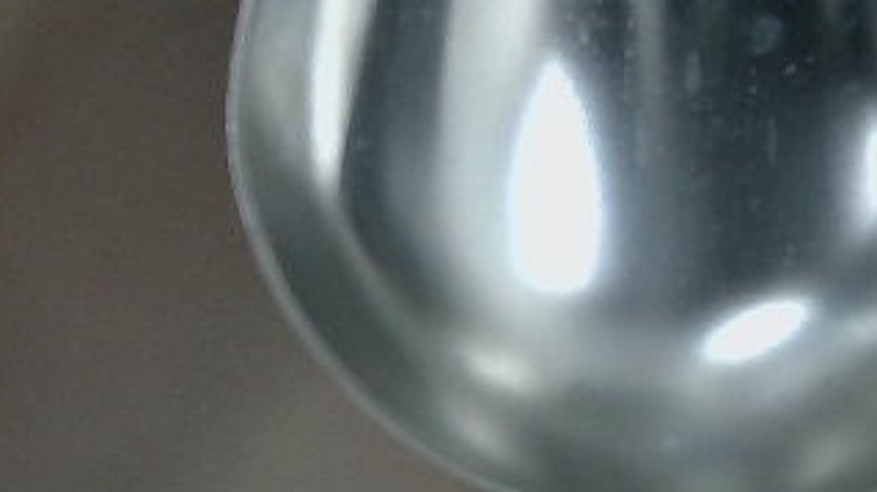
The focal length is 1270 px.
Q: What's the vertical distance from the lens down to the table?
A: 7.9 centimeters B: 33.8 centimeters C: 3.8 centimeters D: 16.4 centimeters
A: B
